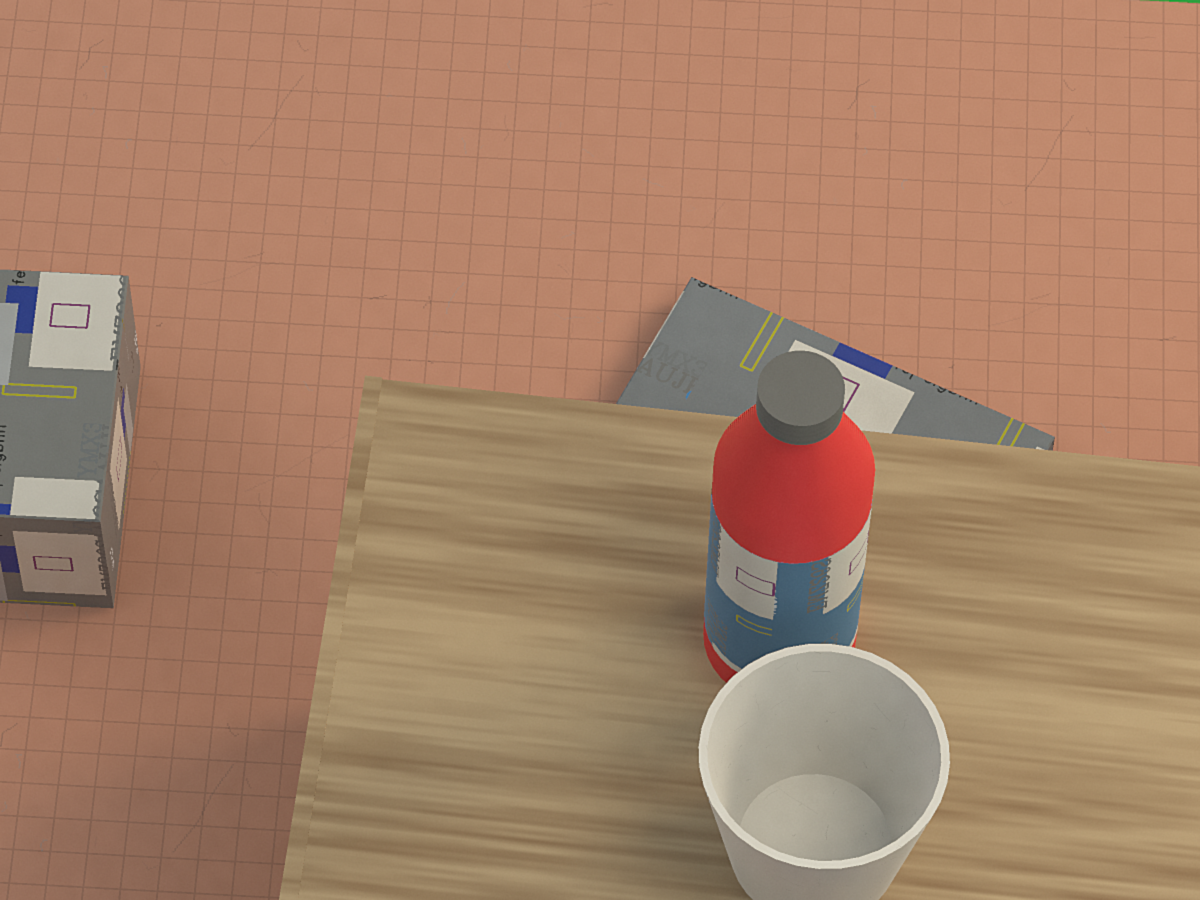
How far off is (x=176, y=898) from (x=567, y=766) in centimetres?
31.5

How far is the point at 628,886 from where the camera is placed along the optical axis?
1841 millimetres

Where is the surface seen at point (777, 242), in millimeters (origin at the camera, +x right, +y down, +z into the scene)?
(80, -93, 2289)

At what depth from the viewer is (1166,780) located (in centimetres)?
186.4

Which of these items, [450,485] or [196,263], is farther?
[196,263]

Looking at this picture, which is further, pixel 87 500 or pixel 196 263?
pixel 196 263

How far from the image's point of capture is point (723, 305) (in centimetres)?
224.6

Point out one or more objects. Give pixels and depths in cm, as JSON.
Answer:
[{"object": "cup", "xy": [822, 772], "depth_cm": 185.9}]

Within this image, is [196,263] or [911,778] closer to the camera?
[911,778]

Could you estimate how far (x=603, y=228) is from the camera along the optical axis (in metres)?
2.291

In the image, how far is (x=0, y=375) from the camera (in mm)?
2159

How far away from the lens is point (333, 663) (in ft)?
6.182

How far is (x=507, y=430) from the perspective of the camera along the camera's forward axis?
1.936 metres

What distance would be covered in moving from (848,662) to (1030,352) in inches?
18.89

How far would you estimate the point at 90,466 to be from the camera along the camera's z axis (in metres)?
2.137

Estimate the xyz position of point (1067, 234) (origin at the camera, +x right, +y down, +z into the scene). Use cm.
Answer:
(21.0, -9.7, 229.2)

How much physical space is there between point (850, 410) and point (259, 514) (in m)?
0.261

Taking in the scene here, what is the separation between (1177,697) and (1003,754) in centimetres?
6.9
